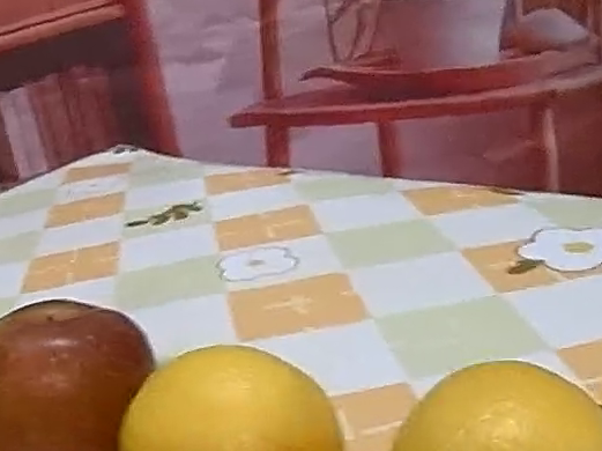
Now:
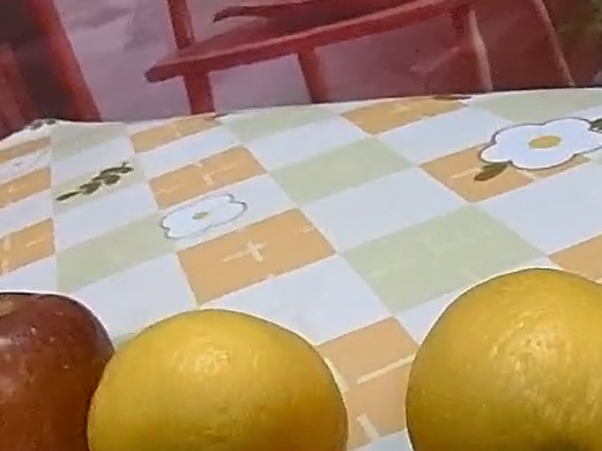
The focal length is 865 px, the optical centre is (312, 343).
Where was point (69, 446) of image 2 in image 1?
[103, 443]
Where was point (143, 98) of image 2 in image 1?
[224, 141]
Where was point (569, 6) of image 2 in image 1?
out of view
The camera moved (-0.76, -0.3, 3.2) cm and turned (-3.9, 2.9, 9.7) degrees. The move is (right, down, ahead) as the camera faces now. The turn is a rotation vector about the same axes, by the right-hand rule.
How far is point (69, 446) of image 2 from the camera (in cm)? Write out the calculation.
In image 1: (103, 443)
Lens distortion: too large to triangulate
Estimated depth ≈ 21.2 cm
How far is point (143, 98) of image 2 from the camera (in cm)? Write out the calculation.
In image 1: (224, 141)
Lens distortion: too large to triangulate
Estimated depth ≈ 86.3 cm
